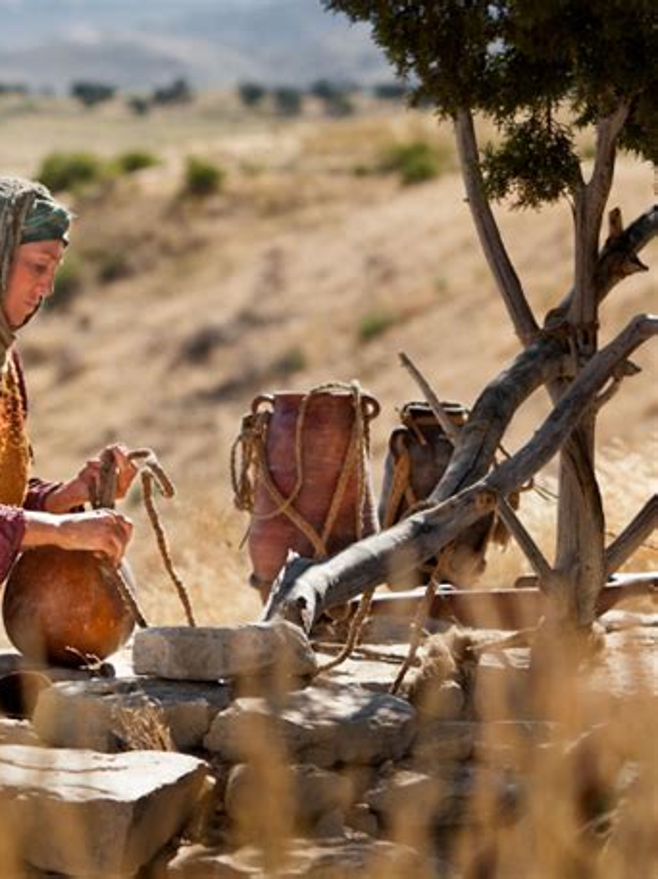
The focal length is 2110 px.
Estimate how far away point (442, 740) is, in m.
5.031
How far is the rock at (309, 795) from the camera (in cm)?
460.9
